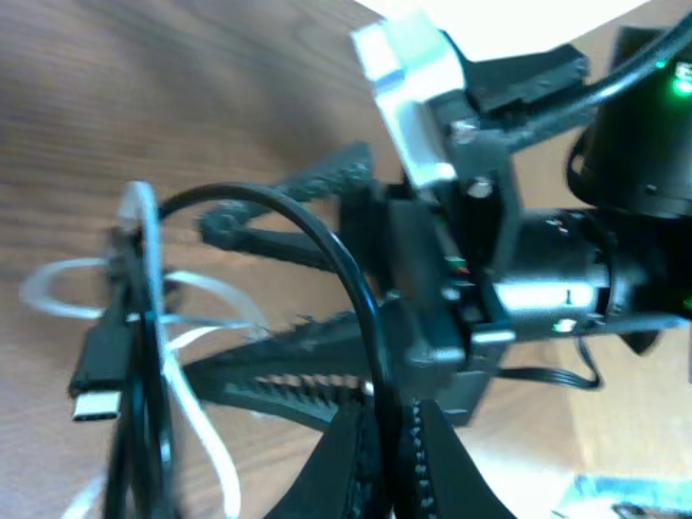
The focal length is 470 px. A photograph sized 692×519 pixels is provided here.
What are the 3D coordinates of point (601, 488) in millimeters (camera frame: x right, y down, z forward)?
(501, 449, 866)

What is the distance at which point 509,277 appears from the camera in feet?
0.545

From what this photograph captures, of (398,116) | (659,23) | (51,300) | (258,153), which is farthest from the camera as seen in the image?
(659,23)

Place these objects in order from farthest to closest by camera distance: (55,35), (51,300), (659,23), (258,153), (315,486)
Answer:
(659,23)
(258,153)
(55,35)
(51,300)
(315,486)

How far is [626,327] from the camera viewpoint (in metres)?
0.184

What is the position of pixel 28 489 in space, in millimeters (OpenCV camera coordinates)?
(-185, 135, 291)

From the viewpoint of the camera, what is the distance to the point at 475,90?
116 millimetres

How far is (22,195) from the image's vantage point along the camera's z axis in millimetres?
320

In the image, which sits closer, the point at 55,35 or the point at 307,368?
the point at 307,368

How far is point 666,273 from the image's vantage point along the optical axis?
17.3 cm

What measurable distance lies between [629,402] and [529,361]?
219 mm

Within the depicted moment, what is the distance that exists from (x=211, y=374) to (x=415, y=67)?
108 mm

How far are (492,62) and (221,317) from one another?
1.085 ft

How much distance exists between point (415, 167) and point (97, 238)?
290mm

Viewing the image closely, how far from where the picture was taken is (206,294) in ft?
1.300

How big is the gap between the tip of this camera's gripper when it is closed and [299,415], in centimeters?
7.4

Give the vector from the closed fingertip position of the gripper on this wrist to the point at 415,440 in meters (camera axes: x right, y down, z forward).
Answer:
(0.004, -0.003, -0.015)

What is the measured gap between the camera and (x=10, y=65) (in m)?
0.331

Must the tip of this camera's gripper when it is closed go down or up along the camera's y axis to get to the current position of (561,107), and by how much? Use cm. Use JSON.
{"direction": "up", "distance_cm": 7.4}

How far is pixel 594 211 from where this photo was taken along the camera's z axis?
7.10 inches

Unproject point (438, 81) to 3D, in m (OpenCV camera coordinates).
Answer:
(0.023, -0.044, 0.114)

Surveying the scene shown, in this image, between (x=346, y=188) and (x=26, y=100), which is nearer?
(x=346, y=188)

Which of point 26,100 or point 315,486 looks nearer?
point 315,486

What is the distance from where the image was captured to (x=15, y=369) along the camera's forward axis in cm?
29.9

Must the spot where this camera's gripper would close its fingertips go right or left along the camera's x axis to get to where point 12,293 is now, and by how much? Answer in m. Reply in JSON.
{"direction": "left", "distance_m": 0.212}

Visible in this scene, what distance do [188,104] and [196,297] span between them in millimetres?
169

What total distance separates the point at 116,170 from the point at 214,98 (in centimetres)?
12.2
